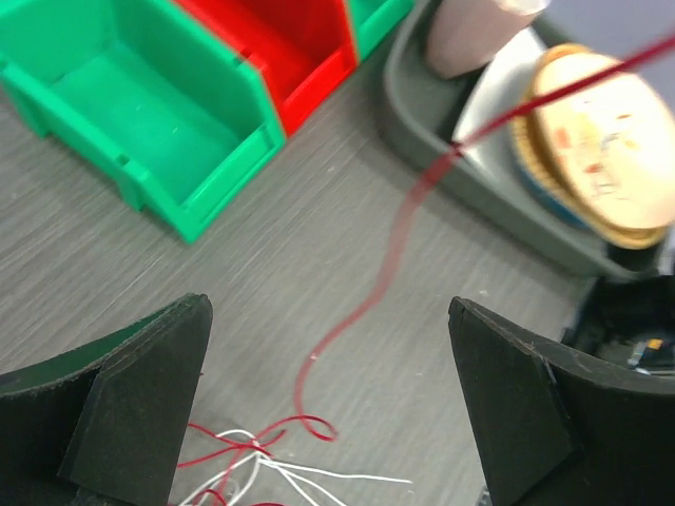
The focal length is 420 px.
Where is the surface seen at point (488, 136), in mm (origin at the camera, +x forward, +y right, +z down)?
(424, 154, -122)

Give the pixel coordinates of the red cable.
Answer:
(396, 248)

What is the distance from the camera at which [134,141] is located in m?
0.34

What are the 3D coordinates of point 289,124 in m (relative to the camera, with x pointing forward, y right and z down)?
(0.348, -0.041, -0.110)

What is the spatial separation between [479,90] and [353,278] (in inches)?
9.81

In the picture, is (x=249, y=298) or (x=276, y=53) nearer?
(x=249, y=298)

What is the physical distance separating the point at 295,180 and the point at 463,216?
17.9 centimetres

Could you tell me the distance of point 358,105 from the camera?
1.388 ft

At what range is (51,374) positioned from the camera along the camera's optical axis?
75mm

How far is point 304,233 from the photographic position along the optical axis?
36.5 cm

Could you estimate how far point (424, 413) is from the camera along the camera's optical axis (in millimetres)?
356

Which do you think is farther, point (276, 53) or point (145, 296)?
point (276, 53)

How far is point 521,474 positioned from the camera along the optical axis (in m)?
0.09

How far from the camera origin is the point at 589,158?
0.41m

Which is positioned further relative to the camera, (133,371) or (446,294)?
(446,294)

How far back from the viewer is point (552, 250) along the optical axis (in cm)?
42.2

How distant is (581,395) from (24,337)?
327mm

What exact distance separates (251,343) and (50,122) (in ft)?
0.72
